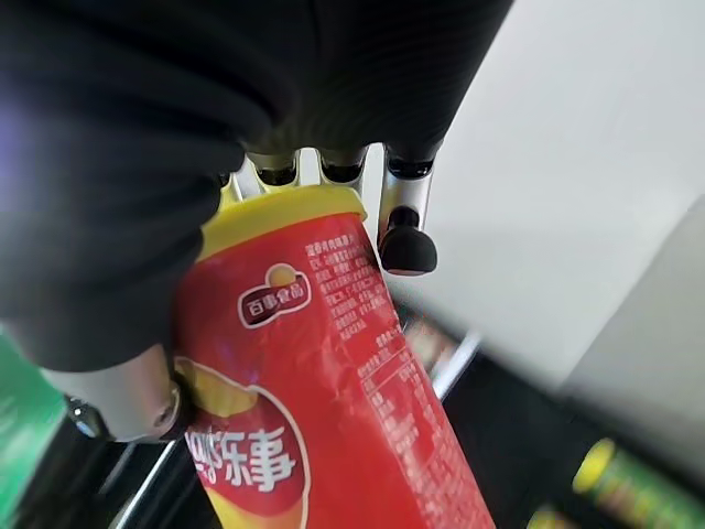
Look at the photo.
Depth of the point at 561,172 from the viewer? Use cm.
52.0 centimeters
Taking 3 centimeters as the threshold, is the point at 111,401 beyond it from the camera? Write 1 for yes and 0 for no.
1
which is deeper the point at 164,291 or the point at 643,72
The point at 643,72
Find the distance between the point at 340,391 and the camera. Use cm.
8.3 centimeters
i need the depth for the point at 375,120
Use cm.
7.6 centimeters
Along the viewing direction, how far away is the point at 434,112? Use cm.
7.4 centimeters
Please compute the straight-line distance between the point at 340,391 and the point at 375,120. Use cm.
6.2 centimeters
